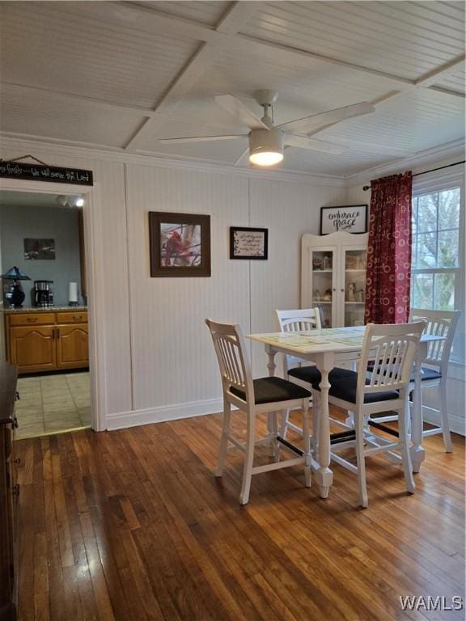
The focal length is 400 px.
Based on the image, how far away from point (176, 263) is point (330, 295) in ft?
5.45

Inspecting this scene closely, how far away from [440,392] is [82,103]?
10.2 ft

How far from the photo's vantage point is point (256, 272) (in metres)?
4.06

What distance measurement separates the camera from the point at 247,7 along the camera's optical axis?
154cm

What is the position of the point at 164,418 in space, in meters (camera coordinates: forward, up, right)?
(3.68, -0.99, -0.62)

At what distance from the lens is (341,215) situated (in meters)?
4.22

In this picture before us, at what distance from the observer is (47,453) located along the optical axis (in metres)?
3.03

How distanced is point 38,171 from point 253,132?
180cm

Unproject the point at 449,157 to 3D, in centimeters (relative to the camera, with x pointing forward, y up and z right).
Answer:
(333, 126, 179)

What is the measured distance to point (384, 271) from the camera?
3.74 m

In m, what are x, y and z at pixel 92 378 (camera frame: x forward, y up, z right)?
(3.44, -0.58, -1.20)

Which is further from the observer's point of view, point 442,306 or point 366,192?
point 366,192

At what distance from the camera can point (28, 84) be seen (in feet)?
7.09

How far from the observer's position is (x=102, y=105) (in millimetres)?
2434

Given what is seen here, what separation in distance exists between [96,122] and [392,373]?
2482 millimetres

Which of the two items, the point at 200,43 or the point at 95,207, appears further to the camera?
the point at 95,207

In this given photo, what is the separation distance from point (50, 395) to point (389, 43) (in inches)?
176

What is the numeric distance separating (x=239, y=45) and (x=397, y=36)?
0.69 m

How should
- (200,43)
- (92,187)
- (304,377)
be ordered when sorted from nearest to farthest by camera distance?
(200,43) < (304,377) < (92,187)

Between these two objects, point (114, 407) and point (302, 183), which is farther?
point (302, 183)

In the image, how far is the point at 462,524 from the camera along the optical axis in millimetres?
2092

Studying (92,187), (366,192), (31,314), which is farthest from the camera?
(31,314)

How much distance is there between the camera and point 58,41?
5.84 ft
